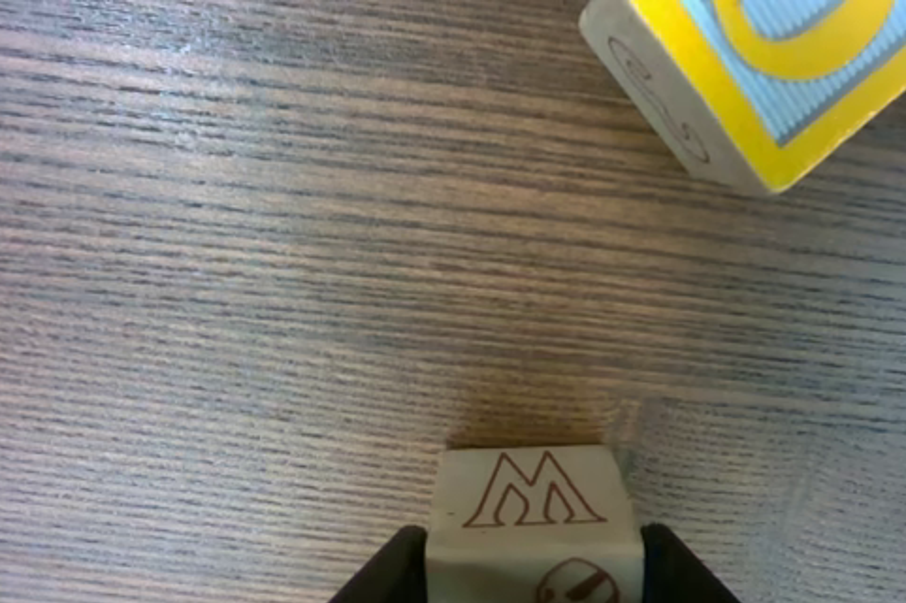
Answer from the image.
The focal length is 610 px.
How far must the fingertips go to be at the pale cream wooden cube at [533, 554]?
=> 0.6 inches in a straight line.
